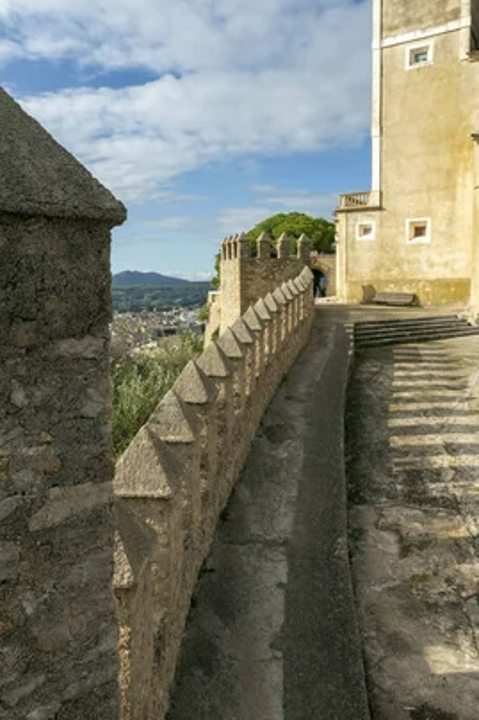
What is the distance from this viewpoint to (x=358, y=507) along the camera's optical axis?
593cm

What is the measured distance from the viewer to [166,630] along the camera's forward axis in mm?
2936

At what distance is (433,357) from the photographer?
1332cm

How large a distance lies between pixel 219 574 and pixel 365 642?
1154 millimetres

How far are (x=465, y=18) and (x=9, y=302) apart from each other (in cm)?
2272

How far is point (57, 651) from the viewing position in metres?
1.99

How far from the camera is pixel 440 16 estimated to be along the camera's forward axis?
63.3ft

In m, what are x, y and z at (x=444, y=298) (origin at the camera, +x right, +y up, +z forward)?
(7.85, 2.36, 20.30)

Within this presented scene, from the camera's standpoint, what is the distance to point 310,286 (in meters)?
14.8

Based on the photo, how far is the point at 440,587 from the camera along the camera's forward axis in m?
4.52

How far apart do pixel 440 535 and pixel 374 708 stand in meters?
2.21

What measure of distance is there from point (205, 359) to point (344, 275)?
17.8 meters

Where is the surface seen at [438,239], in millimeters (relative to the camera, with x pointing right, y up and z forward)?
(7638, 4601, 20200)

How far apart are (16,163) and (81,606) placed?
1.53m

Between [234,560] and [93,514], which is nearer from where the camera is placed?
[93,514]

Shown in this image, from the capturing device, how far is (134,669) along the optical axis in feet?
7.71

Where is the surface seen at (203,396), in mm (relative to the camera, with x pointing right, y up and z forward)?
(-267, -277, 4272)

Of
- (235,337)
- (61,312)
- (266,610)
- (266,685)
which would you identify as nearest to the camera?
(61,312)

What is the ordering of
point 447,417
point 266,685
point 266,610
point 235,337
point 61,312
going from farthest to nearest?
point 447,417, point 235,337, point 266,610, point 266,685, point 61,312

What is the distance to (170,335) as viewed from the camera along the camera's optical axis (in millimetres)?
20927

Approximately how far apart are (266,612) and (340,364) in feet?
24.4

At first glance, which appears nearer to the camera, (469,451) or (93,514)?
(93,514)

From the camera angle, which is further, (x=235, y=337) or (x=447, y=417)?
(x=447, y=417)
